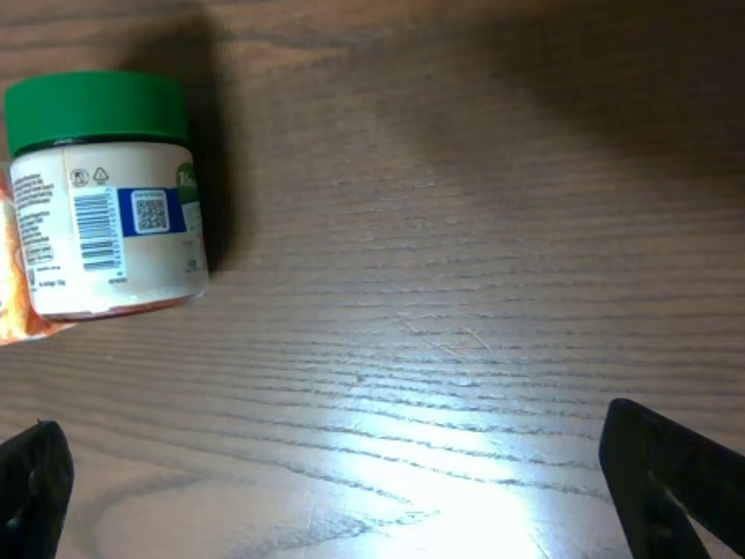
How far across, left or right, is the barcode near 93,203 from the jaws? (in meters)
left by 0.077 m

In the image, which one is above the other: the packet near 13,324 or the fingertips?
the packet near 13,324

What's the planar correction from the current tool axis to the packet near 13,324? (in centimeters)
left by 12.5 cm; down by 3.8 cm

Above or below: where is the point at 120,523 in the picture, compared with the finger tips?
below

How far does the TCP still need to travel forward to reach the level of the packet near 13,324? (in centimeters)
around 10.9 cm

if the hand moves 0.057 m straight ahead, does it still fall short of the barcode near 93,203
yes

